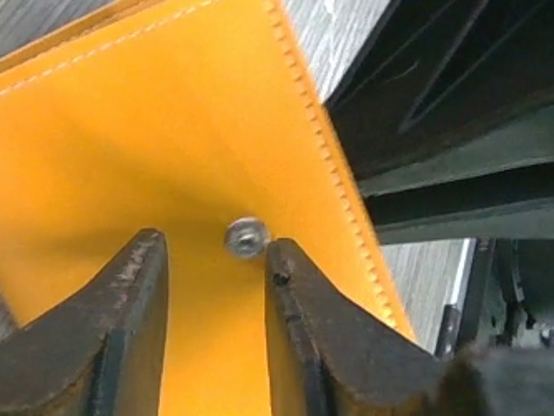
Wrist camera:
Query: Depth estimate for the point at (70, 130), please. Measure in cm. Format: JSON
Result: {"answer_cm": 13.5}
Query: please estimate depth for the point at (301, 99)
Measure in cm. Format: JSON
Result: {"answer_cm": 14.2}
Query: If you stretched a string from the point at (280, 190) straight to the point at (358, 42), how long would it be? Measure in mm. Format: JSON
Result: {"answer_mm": 174}
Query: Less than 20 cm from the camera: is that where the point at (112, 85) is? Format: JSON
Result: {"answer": true}
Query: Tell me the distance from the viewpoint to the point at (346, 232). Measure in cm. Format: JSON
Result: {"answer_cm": 15.2}
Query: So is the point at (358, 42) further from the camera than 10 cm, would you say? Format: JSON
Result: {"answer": true}
